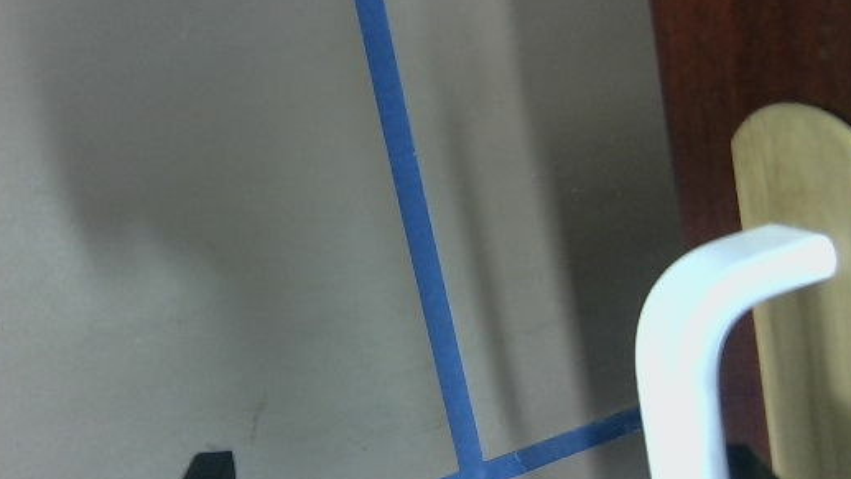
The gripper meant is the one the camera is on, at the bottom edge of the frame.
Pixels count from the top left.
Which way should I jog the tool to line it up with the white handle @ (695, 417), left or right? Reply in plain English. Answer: In the photo, the white handle @ (695, 417) is found to the right of the gripper.
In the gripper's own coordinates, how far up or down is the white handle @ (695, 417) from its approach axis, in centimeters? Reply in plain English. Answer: Viewed through the wrist-mounted camera, the white handle @ (695, 417) is displaced vertically from the gripper's boresight by 2.2 cm up.
